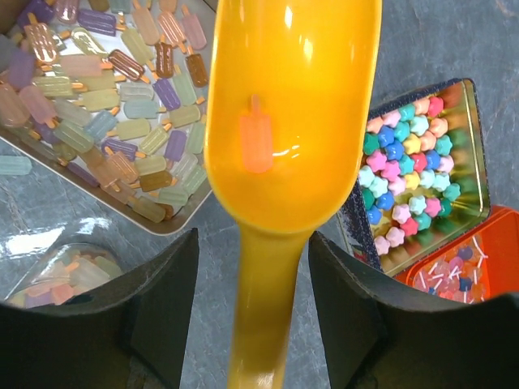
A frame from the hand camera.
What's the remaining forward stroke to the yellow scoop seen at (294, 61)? It's 47 millimetres.
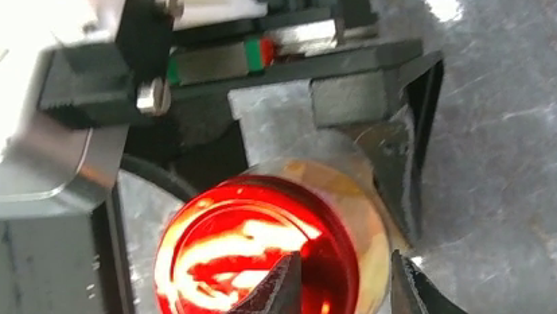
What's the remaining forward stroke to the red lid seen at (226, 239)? It's 12 millimetres.
